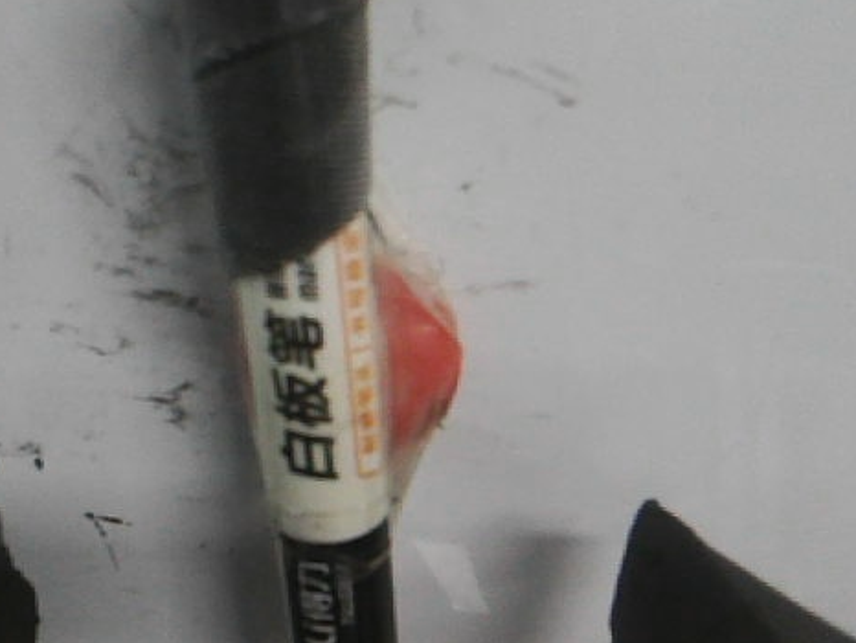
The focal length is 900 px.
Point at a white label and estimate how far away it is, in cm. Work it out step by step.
Pixel: (311, 313)
Edges: (253, 391), (380, 375)
Span in the image = √((380 − 253)² + (391 − 375)²) = 128 px
Actual span ≈ 1.5 cm
Depth = focal length × actual span / span in the image = 900 × 1.5 / 128 = 10.5 cm
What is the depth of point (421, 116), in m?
0.12
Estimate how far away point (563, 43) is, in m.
0.11
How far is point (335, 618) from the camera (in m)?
0.11
